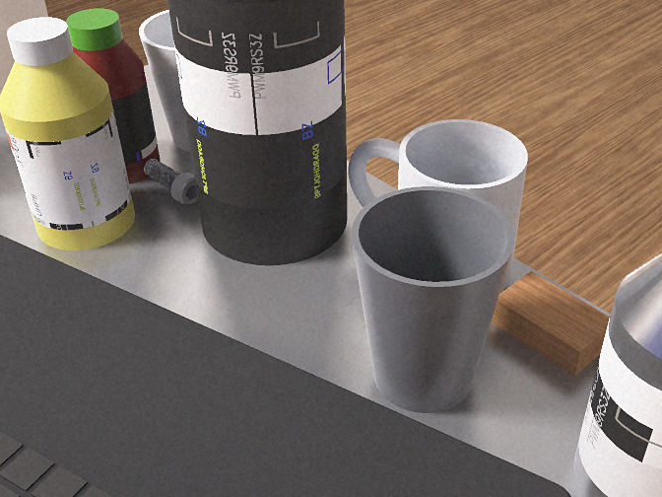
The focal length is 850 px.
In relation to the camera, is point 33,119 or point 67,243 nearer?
point 33,119

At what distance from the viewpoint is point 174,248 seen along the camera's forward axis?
0.496 meters

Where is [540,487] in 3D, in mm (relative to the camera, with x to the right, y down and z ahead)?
(87, 99, 348)

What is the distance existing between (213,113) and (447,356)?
0.558 ft

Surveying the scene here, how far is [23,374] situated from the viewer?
405 mm

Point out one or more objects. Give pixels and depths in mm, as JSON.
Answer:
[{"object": "bottle", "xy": [64, 139], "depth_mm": 451}, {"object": "block", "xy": [552, 321], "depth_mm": 416}, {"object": "bolt", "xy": [172, 181], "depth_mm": 527}]

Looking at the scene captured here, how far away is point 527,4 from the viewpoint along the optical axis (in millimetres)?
2637

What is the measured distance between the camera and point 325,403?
38.6 cm

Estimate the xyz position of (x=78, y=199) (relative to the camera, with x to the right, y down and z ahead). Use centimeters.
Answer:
(-14.0, -2.7, 47.5)

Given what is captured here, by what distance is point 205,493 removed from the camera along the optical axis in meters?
0.351

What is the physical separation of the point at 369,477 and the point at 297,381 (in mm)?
64

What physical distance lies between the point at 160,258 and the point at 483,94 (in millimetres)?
1824

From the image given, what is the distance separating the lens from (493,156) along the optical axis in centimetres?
45.5

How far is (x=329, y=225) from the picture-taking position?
483 millimetres

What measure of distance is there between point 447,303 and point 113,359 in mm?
171

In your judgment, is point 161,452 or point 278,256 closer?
point 161,452

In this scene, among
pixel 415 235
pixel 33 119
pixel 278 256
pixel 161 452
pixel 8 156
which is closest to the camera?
pixel 161 452

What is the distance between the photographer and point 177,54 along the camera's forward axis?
42.9 centimetres
